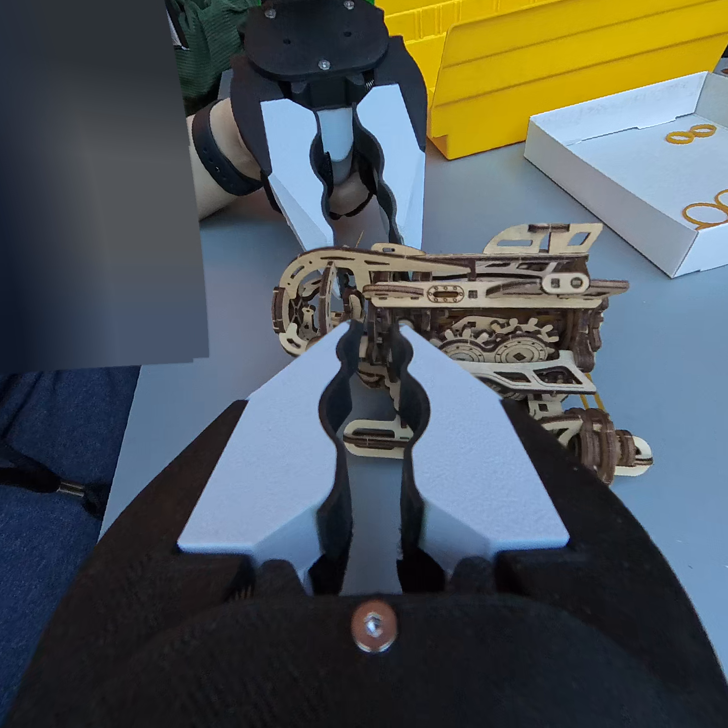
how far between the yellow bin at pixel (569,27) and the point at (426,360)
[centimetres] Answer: Taking depth into account, the yellow bin at pixel (569,27) and the point at (426,360) are 34.8 cm apart.
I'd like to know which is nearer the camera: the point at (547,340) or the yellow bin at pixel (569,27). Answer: When the point at (547,340) and the yellow bin at pixel (569,27) are compared by distance to the camera, the closer is the point at (547,340).
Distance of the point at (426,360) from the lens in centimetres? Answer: In camera coordinates, the point at (426,360) has a depth of 10.9 cm.
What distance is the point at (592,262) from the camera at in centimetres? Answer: The depth of the point at (592,262) is 24.6 cm.
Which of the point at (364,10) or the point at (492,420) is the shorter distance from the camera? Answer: Between the point at (364,10) and the point at (492,420), the lens is nearest to the point at (492,420).
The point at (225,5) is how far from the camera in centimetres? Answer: The depth of the point at (225,5) is 69.6 cm.
